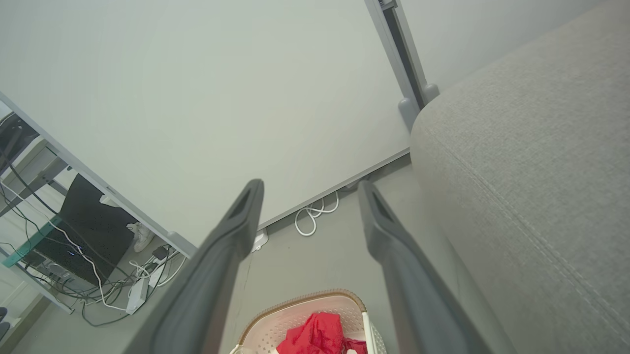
real distance the spot at pixel column 108, row 168 to the spot at pixel column 168, row 230 (mm) ... 306
the spot at pixel column 328, row 22 z-depth (mm) ... 593
the spot at pixel column 168, row 230 depth (from camera) (mm) ... 920
Euclidean the spot at pixel column 468, row 134–the spot at pixel column 287, row 195 (mm) ... 648
the spot at pixel column 287, row 195 range from camera (mm) ... 869
